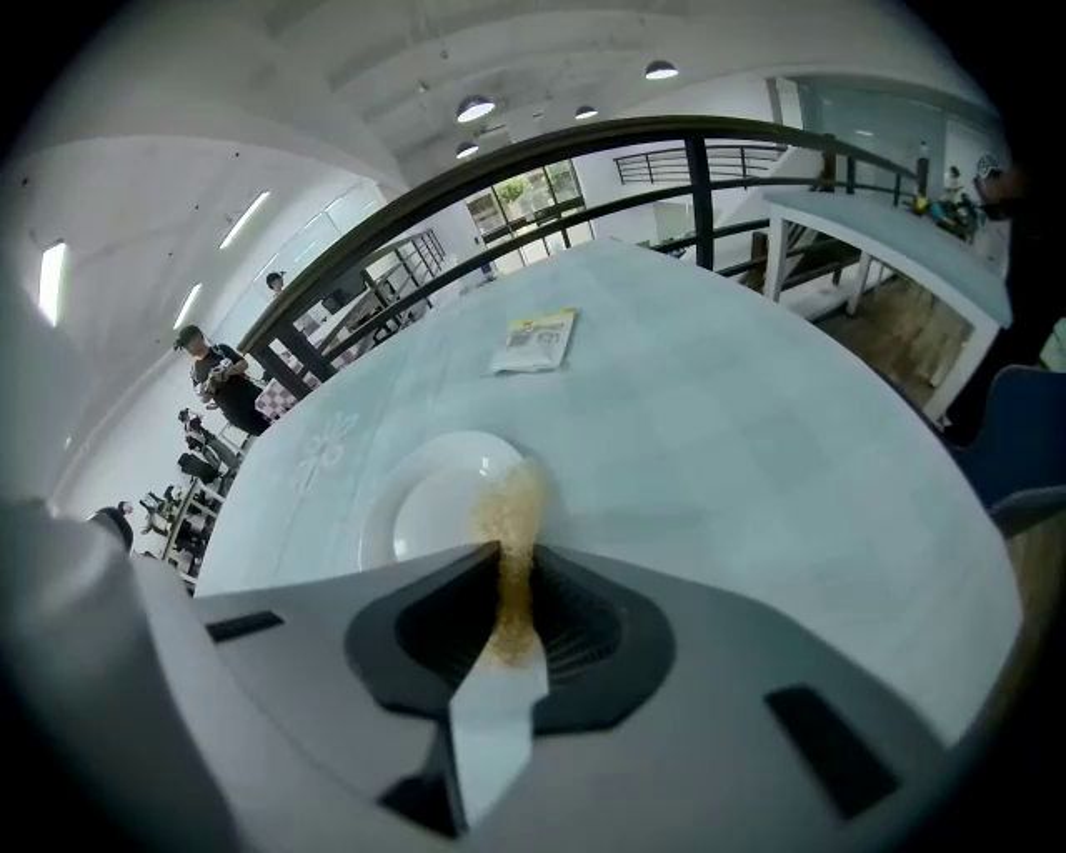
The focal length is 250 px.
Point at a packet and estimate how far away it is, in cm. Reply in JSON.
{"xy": [538, 339], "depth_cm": 27.2}
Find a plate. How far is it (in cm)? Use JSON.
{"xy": [435, 495], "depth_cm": 19.7}
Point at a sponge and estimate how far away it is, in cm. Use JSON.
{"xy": [513, 520], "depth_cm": 10.9}
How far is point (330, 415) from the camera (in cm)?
40.4
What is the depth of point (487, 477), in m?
0.18
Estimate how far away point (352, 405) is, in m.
0.39
